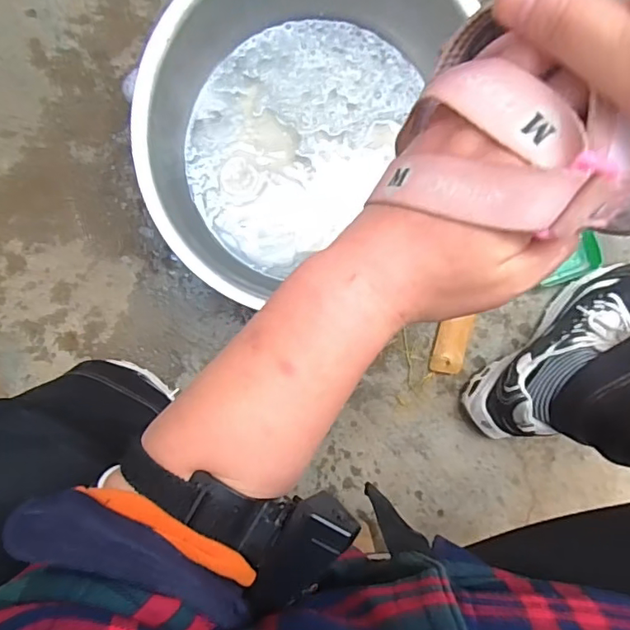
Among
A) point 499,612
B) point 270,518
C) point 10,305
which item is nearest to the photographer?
point 499,612

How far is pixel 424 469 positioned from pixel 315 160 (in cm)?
39.9

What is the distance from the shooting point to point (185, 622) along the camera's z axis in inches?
7.83

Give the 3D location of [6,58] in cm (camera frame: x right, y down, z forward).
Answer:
(-38.2, -31.0, 65.3)

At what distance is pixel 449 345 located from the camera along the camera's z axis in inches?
26.88

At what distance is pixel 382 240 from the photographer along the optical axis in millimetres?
247

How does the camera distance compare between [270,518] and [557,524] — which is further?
[557,524]

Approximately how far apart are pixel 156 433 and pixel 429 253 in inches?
6.06

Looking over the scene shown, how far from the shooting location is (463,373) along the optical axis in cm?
68.4

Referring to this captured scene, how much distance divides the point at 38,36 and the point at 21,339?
368 millimetres

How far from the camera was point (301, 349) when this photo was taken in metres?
0.24

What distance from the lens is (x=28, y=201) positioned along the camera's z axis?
64.7 centimetres

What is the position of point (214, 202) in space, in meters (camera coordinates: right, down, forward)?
(-0.122, -0.128, 0.639)

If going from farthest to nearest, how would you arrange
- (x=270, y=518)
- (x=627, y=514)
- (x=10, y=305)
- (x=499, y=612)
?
(x=10, y=305) > (x=627, y=514) > (x=270, y=518) > (x=499, y=612)

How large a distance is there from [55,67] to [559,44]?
631mm

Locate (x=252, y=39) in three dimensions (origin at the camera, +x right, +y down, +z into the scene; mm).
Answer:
(-78, -306, 652)

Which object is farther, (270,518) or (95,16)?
(95,16)

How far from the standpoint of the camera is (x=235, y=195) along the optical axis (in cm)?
64.3

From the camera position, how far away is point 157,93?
0.57 meters

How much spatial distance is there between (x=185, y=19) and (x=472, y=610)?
22.98 inches

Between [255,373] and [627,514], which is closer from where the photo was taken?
[255,373]

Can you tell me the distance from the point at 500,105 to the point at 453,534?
57.9 centimetres

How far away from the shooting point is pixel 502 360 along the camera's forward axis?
2.250 ft
